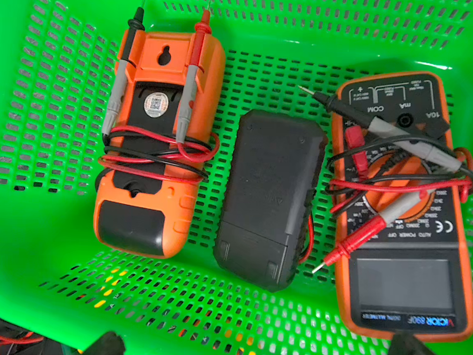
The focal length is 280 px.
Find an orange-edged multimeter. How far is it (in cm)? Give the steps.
Location: (151, 178)
Opposite edges: (145, 255), (174, 32)
Size in the image = sqrt((174 - 145)**2 + (255 - 32)**2) = 225 px
True size ~ 16.5 cm
Distance from the camera = focal length * true size / size in the image = 280 * 16.5 / 225 = 20.5 cm
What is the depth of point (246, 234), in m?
0.205
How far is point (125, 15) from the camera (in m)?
0.235
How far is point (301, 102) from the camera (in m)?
0.243
